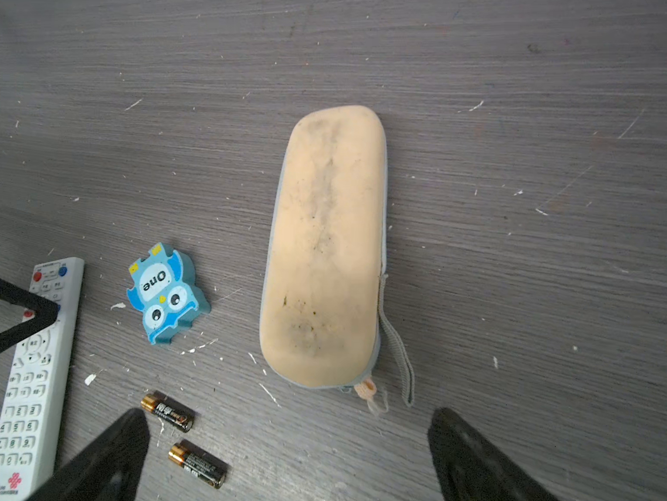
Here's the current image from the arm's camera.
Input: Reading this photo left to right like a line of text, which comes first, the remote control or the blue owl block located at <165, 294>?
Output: the remote control
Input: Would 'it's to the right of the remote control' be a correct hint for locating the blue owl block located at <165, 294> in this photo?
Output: yes
